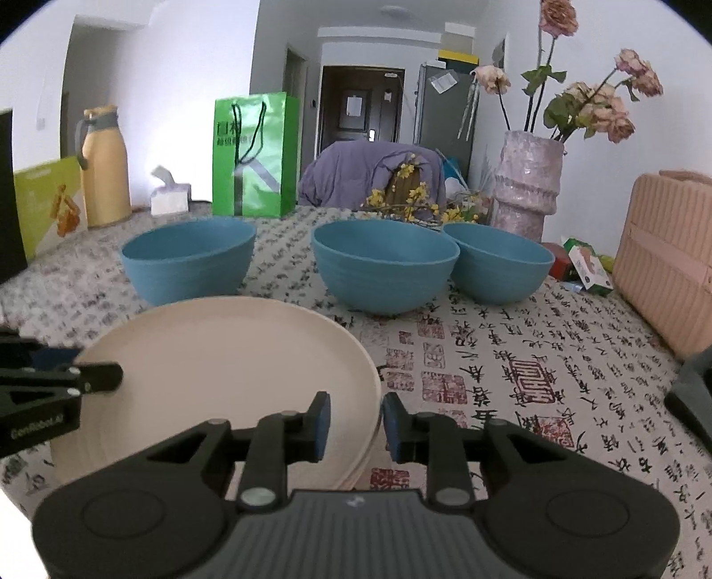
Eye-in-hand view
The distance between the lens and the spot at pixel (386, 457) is 0.190 m.
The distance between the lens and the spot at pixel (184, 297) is 0.275 m.
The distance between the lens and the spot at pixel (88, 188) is 0.571 m.
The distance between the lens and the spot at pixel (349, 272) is 0.283 m.
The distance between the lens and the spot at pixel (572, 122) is 0.422 m.
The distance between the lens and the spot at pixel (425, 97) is 2.569 m.
